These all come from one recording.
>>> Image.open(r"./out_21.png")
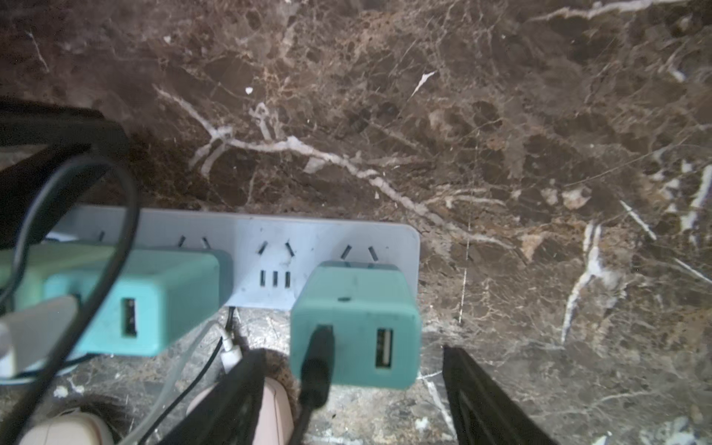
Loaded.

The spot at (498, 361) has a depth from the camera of 157 mm.
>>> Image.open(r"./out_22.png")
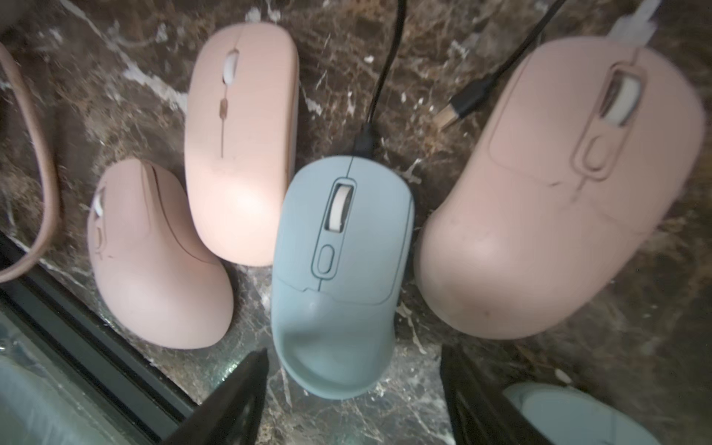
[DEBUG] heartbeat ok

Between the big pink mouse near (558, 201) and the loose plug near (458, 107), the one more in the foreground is the big pink mouse.
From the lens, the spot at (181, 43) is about 145 mm away.
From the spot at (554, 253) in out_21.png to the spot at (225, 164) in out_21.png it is 206 mm.
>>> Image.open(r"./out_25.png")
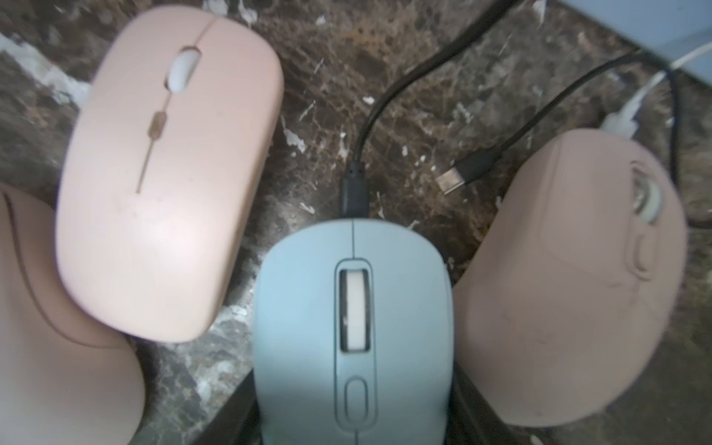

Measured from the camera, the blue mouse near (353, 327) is 64 mm away.
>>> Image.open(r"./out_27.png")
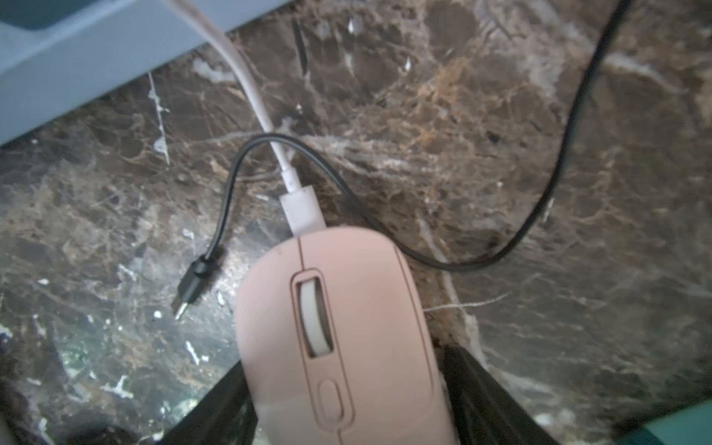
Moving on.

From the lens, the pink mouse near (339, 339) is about 69 mm away.
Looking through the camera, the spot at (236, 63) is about 84 mm away.
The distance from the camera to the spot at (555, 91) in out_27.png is 81 mm.
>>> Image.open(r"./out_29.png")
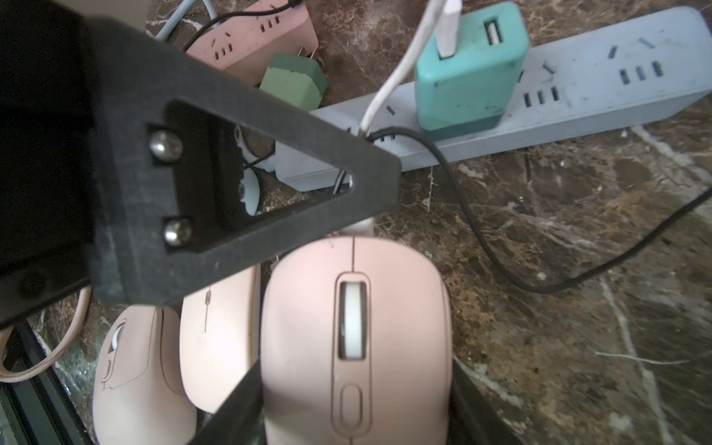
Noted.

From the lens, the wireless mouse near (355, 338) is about 68 mm away.
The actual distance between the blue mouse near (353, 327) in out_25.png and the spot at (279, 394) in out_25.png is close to 24 mm.
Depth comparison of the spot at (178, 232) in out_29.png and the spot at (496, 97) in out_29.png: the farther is the spot at (496, 97) in out_29.png.
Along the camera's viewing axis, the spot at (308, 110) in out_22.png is 128 mm out.
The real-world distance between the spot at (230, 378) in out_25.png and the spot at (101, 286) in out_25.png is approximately 58 mm.
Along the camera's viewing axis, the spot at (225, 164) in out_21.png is 151 mm out.
